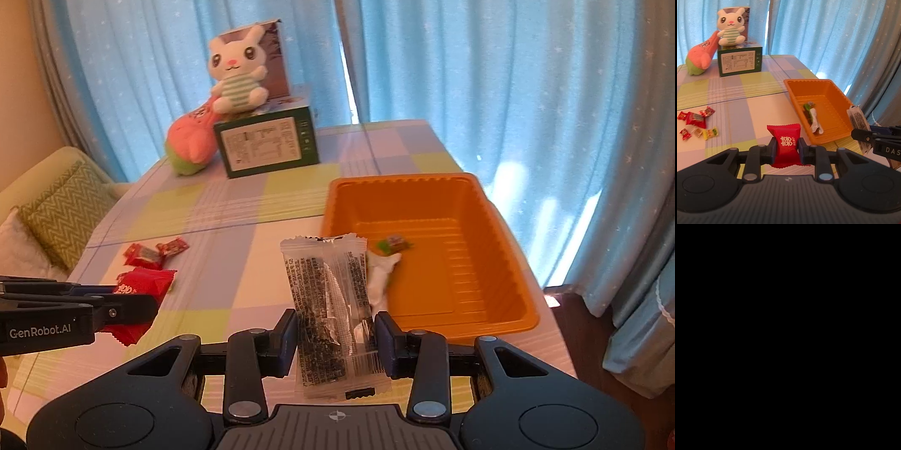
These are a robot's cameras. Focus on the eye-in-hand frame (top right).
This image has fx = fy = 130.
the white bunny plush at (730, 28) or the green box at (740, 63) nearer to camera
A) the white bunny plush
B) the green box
A
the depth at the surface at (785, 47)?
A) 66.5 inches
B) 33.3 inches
B
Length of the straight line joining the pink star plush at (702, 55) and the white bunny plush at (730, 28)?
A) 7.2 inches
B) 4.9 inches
A
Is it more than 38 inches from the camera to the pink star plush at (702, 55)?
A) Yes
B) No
B
